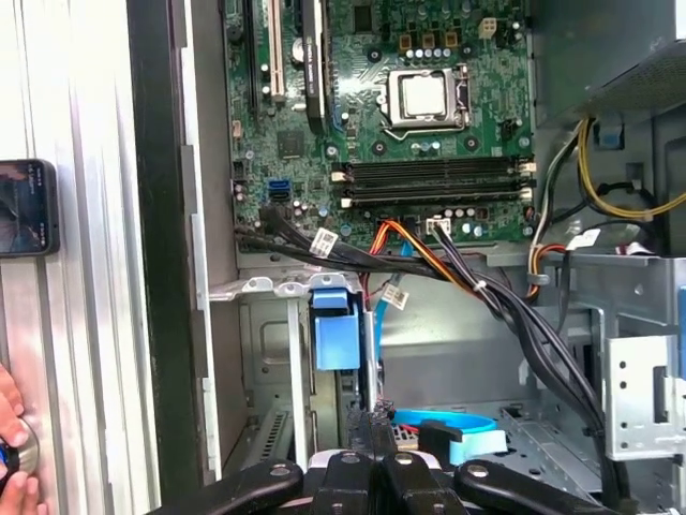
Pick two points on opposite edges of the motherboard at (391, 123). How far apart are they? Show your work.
True size ≈ 24.1 cm
Edges: (230, 123), (530, 123)
Apparent size = 530 − 230 = 300 px
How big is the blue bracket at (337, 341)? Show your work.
True size ≈ 4.0 cm
Edges: (334, 288), (339, 370)
Apparent size = √((339 − 334)² + (370 − 288)²) = 82 px
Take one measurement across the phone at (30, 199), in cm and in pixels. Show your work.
True size ≈ 7.9 cm
Edges: (30, 159), (30, 255)
Apparent size = 255 − 159 = 96 px
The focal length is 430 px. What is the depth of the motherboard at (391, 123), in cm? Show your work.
Distance = focal length × true size / apparent size = 430 × 24.1 / 300 = 34.5 cm
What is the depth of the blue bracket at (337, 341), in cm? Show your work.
Distance = focal length × true size / apparent size = 430 × 4.0 / 82 = 21.0 cm
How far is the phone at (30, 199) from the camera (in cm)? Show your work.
Distance = focal length × true size / apparent size = 430 × 7.9 / 96 = 35.4 cm
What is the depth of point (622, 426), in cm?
20.4
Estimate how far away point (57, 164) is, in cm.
35.7
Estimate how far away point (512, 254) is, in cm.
35.1
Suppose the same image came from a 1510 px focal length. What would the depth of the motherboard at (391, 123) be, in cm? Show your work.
Distance = focal length × true size / apparent size = 1510 × 24.1 / 300 = 121.3 cm
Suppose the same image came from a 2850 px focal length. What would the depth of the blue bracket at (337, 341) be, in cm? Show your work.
Distance = focal length × true size / apparent size = 2850 × 4.0 / 82 = 139.0 cm
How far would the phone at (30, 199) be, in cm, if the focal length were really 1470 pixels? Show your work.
Distance = focal length × true size / apparent size = 1470 × 7.9 / 96 = 121.0 cm
